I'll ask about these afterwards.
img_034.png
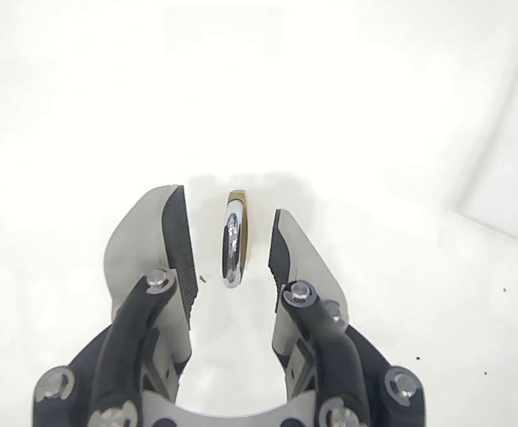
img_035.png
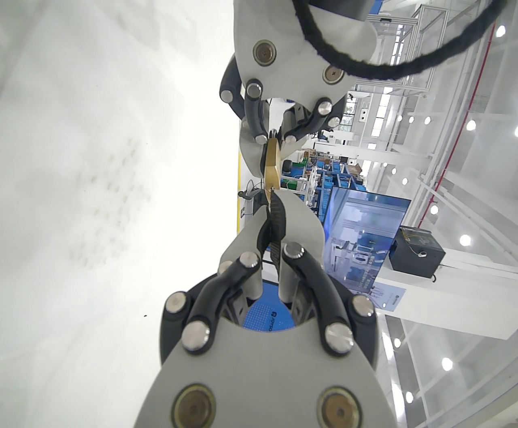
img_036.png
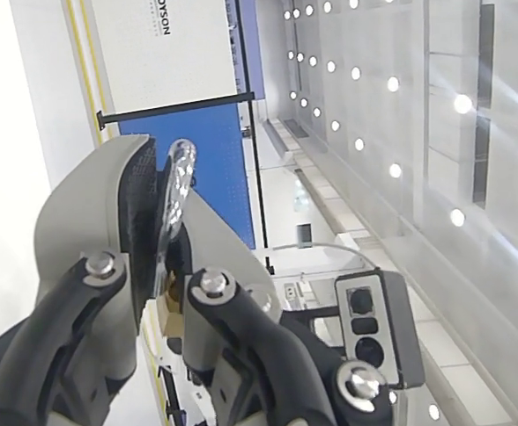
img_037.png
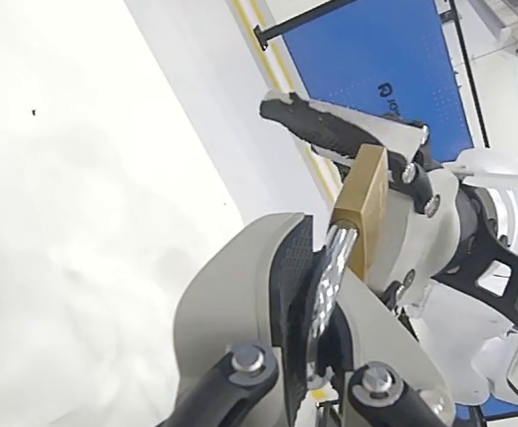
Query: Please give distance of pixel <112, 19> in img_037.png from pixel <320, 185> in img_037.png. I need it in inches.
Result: 127.6 inches.
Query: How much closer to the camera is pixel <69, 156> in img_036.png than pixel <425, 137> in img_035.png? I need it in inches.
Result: 145.3 inches.
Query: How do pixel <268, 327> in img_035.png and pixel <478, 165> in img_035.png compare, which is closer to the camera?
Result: Pixel <268, 327> in img_035.png.
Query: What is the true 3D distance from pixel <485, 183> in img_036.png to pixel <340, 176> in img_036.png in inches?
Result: 145.2 inches.
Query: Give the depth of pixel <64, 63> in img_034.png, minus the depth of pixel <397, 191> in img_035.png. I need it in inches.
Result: -274.7 inches.
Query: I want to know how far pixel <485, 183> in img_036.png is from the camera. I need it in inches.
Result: 363.3 inches.
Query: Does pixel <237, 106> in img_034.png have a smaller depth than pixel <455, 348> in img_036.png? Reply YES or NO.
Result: YES.
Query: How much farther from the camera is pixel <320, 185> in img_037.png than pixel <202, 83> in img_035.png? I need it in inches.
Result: 134.5 inches.
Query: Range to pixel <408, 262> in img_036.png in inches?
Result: 425.5 inches.
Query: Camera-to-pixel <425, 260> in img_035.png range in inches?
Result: 104.9 inches.
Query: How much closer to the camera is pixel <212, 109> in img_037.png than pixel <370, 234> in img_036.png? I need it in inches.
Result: 357.0 inches.
